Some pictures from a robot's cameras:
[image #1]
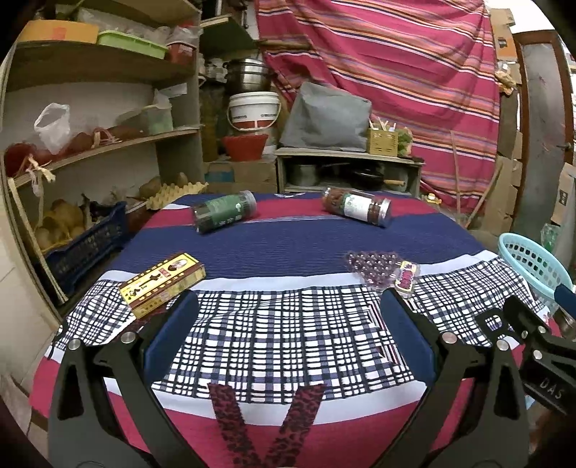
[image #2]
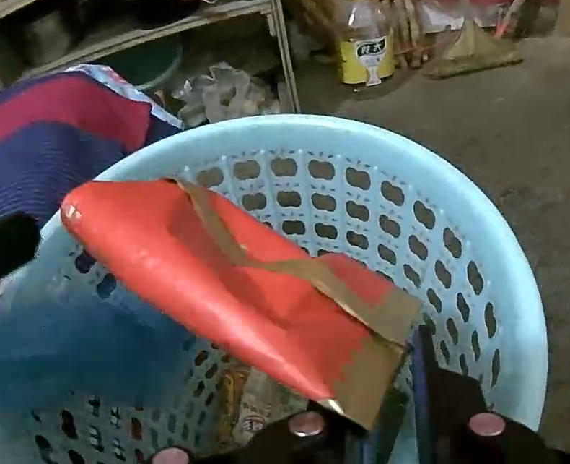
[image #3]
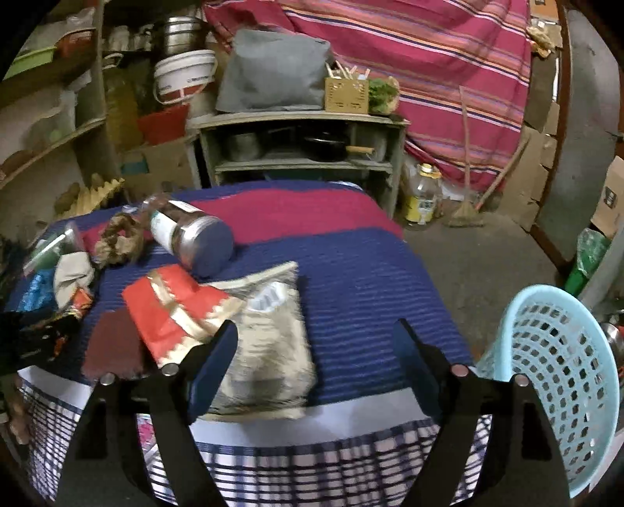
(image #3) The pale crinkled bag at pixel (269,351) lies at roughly 141 millimeters from the camera.
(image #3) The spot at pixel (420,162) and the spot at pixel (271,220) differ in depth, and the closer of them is the spot at pixel (271,220).
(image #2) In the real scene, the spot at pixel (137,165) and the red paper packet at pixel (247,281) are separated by 174 millimeters, point to point.
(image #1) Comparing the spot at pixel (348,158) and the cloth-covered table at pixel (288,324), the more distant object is the spot at pixel (348,158).
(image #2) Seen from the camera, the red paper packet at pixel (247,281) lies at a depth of 102 millimeters.
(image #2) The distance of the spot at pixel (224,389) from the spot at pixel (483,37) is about 1296 millimeters.
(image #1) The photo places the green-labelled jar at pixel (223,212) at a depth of 413 millimeters.
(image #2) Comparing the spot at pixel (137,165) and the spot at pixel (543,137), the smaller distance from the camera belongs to the spot at pixel (137,165).
